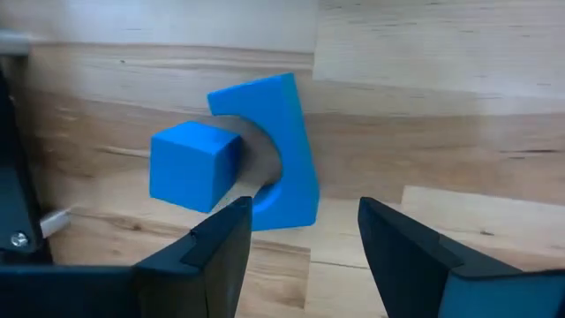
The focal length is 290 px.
Suppose you trimmed away the left half of the picture. Would most of the blue cube at [195, 165] remain?
(A) yes (B) no
=> (B) no
Which side of the blue cube at [195, 165] would I tap, left or right as seen in the image, to move it closer to the blue arch block at [287, 151]?
(A) left (B) right
=> (A) left
